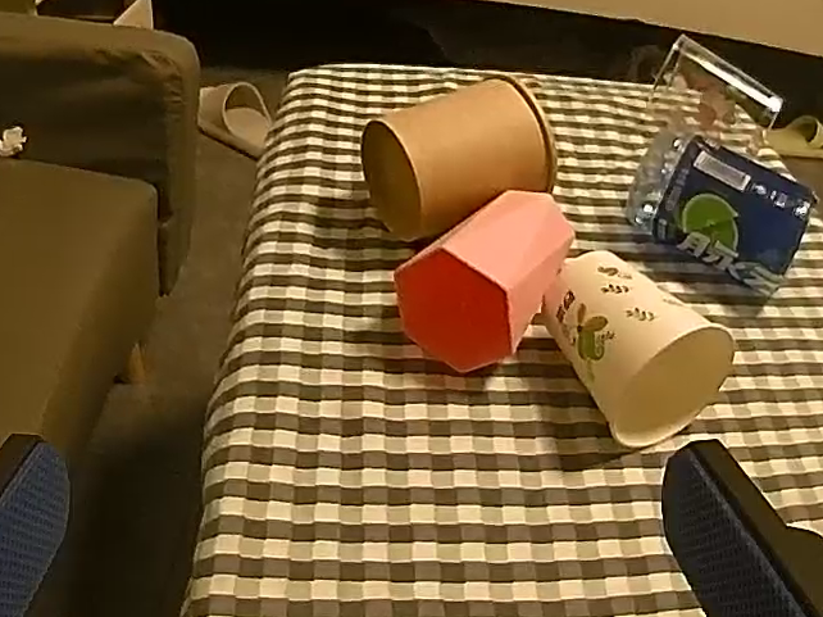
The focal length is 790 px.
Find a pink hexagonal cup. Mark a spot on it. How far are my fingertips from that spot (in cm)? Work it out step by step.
Where the fingertips would meet: pixel (360, 434), depth ≈ 13.1 cm
Pink hexagonal cup: pixel (473, 284), depth ≈ 36.0 cm
Forward = object depth − fingertip depth = 36.0 − 13.1 = 22.9 cm
Right of the fingertips ≈ 5.1 cm
Down from the fingertips ≈ -0.9 cm
Distance = √(forward² + right² + down²) = √(22.9² + 5.1² + (-0.9)²) = 23.5 cm
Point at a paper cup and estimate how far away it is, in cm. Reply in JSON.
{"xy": [645, 354], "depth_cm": 32.3}
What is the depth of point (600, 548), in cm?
31.0
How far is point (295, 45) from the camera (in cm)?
179.4
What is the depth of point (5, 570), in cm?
8.9
